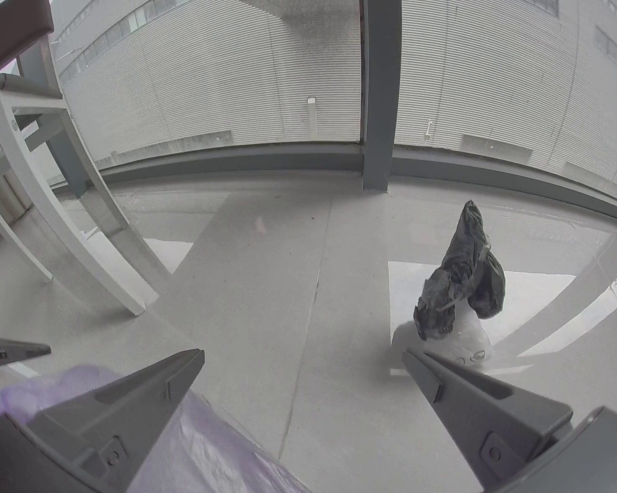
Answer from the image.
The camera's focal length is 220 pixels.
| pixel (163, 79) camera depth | 52.4 centimeters |
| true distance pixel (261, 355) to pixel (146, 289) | 28.8 centimeters |
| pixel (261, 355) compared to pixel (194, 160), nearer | pixel (261, 355) |
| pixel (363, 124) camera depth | 55.1 centimeters |
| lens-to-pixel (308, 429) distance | 21.6 centimeters |
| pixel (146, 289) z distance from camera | 37.4 centimeters |
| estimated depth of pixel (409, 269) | 35.8 centimeters |
